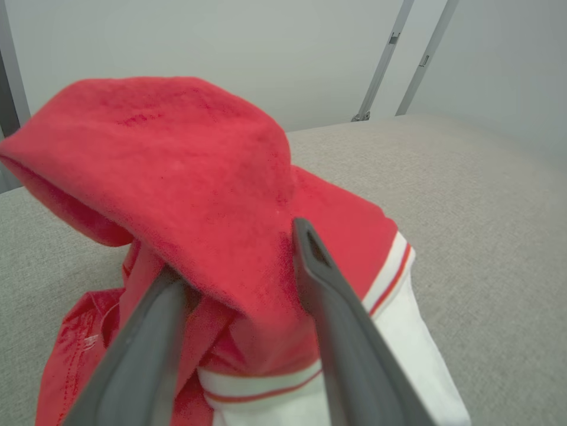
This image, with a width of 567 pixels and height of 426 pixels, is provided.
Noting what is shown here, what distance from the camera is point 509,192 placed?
0.424 meters

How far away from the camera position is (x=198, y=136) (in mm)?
96

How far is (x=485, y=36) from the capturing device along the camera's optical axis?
0.810m

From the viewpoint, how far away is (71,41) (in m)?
0.393

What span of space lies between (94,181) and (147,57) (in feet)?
1.739

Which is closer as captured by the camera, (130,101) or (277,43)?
(130,101)

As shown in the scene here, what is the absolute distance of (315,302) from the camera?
0.078 metres

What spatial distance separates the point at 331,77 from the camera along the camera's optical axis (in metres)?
0.886

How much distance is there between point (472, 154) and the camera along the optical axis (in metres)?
0.519

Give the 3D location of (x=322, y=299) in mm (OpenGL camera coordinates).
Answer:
(10, -22, -75)

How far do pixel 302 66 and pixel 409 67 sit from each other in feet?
1.493

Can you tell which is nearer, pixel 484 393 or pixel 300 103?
pixel 484 393

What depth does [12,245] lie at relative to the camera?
189 millimetres

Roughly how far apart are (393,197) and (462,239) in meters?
0.078

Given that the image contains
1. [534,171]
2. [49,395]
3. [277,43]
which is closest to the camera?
[49,395]

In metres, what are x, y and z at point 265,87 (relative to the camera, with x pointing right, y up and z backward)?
(-0.048, 0.319, -0.730)

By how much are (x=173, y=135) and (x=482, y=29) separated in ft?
3.422
